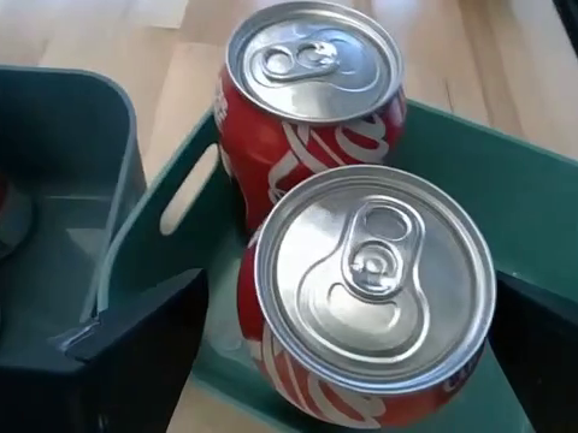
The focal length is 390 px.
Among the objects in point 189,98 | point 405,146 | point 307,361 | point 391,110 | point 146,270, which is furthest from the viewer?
point 189,98

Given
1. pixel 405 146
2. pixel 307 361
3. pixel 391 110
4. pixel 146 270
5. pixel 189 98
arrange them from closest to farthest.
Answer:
pixel 307 361
pixel 391 110
pixel 146 270
pixel 405 146
pixel 189 98

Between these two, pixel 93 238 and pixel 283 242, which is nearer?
pixel 283 242

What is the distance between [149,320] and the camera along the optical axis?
76mm

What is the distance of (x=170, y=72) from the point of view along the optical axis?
0.285 metres

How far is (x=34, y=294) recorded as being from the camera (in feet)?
0.660

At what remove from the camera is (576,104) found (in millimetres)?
295

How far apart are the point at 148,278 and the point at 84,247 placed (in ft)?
0.280

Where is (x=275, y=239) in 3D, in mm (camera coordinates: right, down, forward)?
(-3, 6, 91)

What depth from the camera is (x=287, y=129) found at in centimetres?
11.0

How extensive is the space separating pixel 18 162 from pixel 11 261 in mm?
54

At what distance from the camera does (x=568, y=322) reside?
7.1cm

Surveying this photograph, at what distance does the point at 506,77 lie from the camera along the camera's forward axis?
0.304 m

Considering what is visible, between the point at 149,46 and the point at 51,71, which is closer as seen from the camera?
the point at 51,71

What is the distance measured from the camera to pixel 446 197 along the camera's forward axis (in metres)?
0.095

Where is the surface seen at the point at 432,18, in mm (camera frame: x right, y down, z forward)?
(124, -170, 333)

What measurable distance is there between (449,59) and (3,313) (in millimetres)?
343

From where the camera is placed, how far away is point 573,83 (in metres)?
0.305

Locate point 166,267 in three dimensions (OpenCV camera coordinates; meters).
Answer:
(-0.051, 0.022, 0.165)

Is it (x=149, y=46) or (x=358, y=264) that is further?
(x=149, y=46)

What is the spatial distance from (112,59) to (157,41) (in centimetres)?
3.6

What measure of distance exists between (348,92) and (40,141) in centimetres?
17.1

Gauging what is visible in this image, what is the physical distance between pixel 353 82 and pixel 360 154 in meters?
0.021
